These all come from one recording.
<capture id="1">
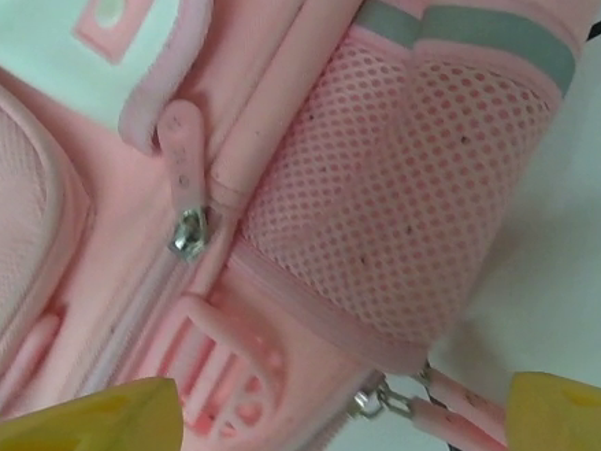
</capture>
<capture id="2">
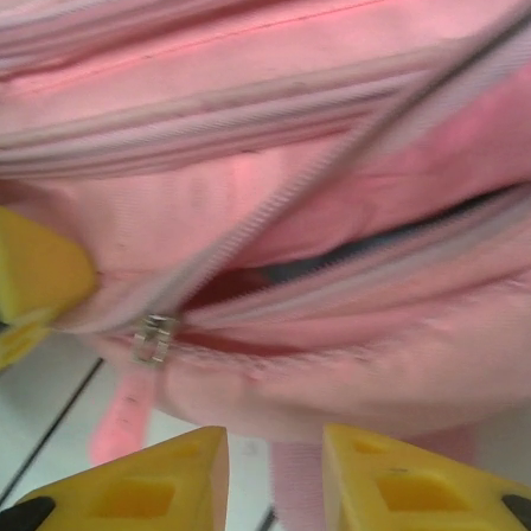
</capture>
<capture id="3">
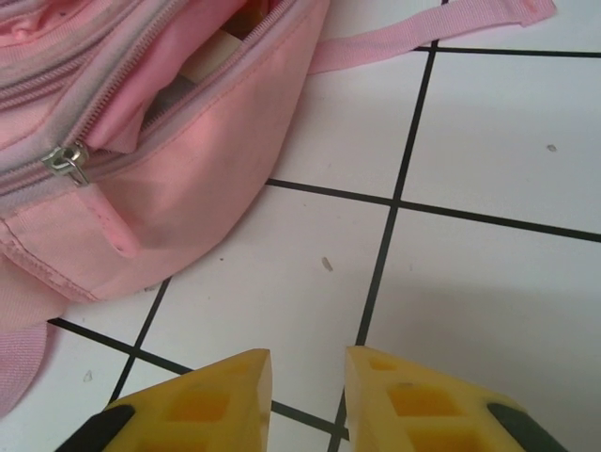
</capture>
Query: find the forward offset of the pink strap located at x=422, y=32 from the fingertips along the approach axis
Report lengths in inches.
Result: 6.9 in.
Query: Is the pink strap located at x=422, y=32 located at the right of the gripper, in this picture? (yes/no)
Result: Yes.
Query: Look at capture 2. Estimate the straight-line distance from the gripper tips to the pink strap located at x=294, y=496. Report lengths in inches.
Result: 2.7 in.
